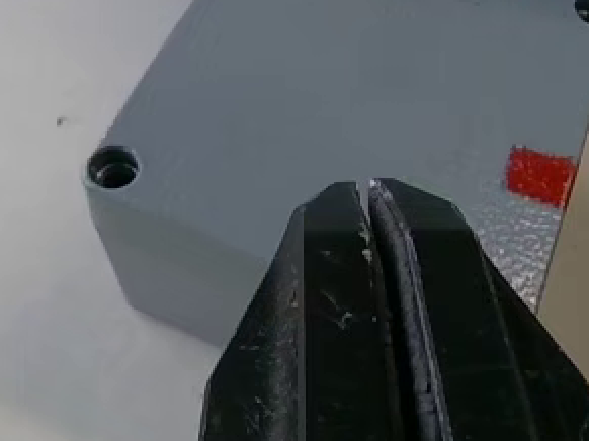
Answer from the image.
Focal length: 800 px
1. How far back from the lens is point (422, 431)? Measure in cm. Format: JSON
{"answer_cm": 6.3}
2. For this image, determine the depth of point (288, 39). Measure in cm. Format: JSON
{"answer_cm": 13.5}
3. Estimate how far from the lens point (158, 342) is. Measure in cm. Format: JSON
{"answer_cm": 16.7}
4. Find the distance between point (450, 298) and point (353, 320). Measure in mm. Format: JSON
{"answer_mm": 9}
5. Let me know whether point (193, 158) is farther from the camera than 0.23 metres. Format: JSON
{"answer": false}
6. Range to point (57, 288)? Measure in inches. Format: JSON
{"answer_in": 6.7}
